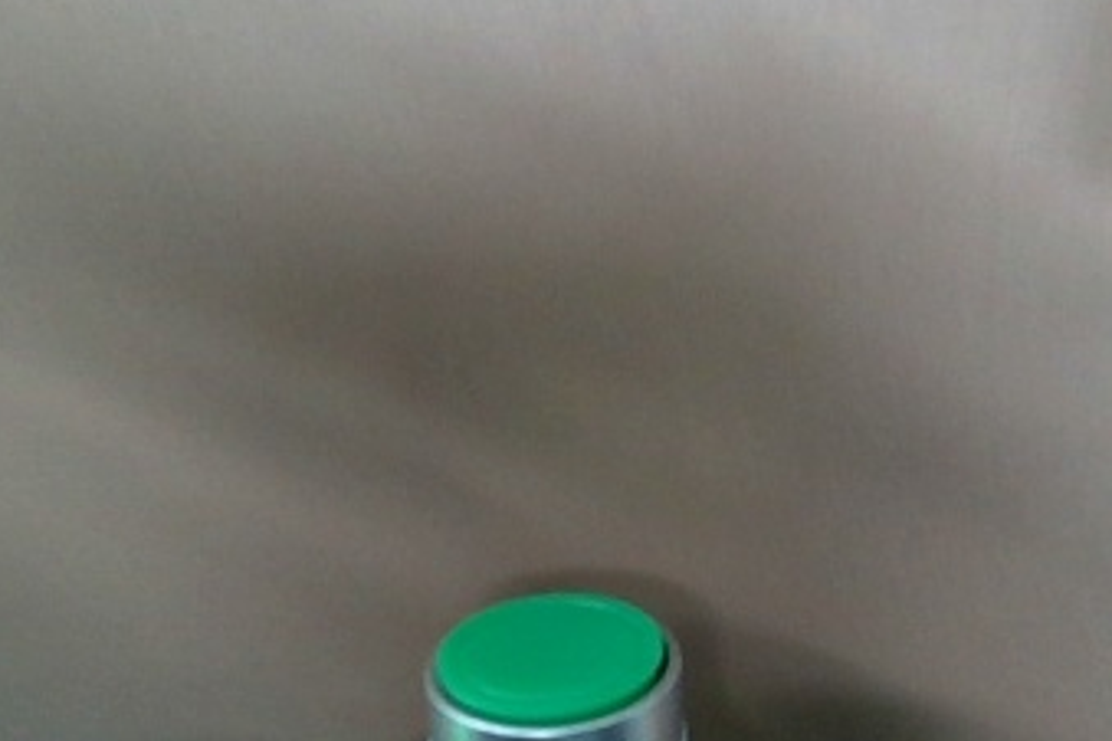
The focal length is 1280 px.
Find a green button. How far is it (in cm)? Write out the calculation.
Position in the image: (552, 660)
Endpoints: (437, 660), (664, 660)
Apparent size = 664 - 437 = 227 px
Actual size ≈ 2.4 cm
Depth = focal length · actual size / apparent size = 1280 · 2.4 / 227 = 13.5 cm
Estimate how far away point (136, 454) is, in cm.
15.7
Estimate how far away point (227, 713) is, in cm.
16.9
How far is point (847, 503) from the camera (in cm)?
16.3
